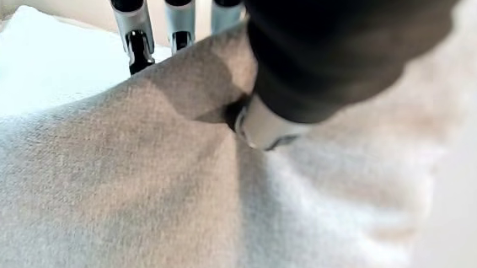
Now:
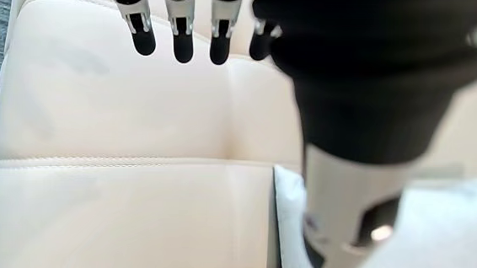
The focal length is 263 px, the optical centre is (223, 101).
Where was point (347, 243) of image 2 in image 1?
on the gripper
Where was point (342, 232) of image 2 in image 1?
on the gripper
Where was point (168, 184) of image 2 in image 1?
hidden
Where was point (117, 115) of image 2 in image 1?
out of view
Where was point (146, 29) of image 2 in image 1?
on the gripper
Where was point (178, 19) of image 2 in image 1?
on the gripper
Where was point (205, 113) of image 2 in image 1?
out of view
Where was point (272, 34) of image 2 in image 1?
on the gripper
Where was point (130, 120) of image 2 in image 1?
out of view
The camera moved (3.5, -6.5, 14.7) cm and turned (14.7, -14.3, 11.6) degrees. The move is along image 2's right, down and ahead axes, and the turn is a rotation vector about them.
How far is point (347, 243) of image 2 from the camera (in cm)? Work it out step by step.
Match in image 1: it moves with the camera, so can't triangulate
Depth by eye ≈ 6.7 cm
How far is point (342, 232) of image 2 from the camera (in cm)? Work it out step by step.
Match in image 1: it moves with the camera, so can't triangulate
Depth by eye ≈ 6.6 cm
